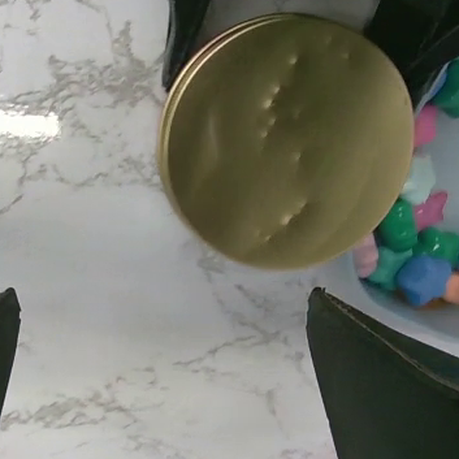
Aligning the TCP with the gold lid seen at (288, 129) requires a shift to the right.
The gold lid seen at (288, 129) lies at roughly 16.2 centimetres from the camera.
